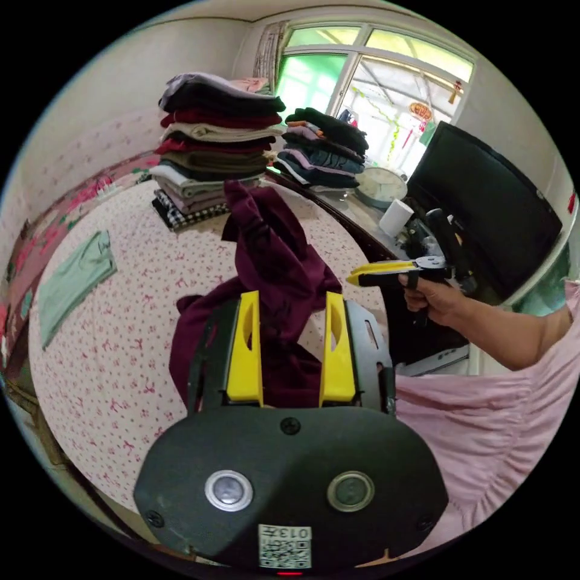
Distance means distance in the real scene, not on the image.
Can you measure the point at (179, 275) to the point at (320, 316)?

32 centimeters

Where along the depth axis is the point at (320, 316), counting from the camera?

35 centimeters

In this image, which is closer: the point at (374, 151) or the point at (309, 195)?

the point at (309, 195)

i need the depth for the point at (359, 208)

70 centimeters

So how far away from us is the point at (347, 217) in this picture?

61 centimeters

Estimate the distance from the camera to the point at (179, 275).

33 centimeters

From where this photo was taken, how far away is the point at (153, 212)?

42 centimeters

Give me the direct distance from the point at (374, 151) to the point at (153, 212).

423 centimeters

